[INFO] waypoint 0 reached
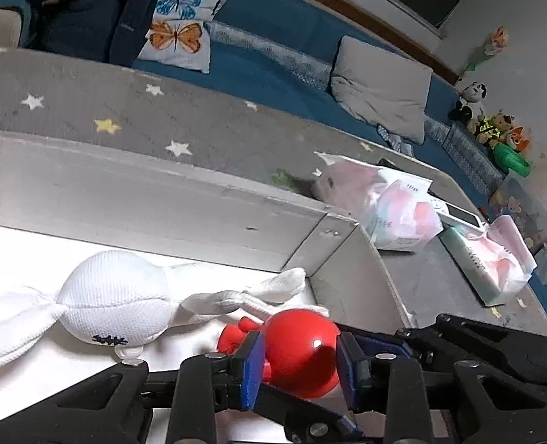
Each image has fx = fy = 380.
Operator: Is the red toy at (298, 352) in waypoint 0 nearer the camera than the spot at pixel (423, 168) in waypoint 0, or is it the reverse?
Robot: Pretty sure it's the red toy at (298, 352) in waypoint 0.
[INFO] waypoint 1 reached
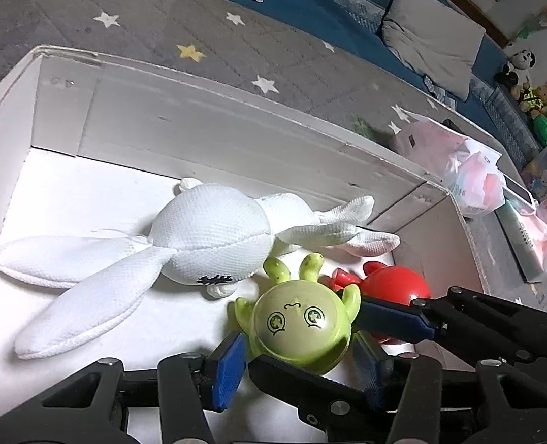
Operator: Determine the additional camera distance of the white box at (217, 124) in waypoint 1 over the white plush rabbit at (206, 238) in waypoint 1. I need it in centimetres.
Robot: Just about 3.3 cm.
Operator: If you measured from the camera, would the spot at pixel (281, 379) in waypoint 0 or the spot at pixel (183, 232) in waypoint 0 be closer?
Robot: The spot at pixel (281, 379) in waypoint 0 is closer to the camera.
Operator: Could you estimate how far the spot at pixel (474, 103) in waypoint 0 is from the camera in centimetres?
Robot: The spot at pixel (474, 103) in waypoint 0 sits about 217.3 cm away.
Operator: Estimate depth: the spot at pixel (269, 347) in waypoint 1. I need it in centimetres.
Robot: About 14.4 cm from the camera.
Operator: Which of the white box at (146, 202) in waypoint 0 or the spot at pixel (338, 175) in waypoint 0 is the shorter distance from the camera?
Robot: Closer: the white box at (146, 202) in waypoint 0
